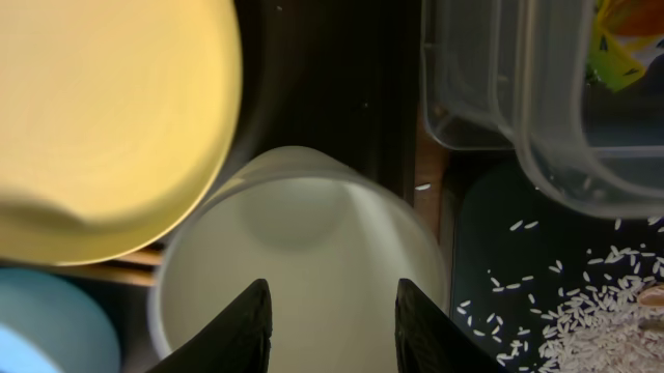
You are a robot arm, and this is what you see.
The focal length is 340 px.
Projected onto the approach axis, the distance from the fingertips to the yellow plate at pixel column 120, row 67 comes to 8.7 cm.
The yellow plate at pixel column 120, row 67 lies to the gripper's left.
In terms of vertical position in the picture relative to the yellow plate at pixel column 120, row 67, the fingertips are further down.
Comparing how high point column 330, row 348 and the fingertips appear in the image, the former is lower.
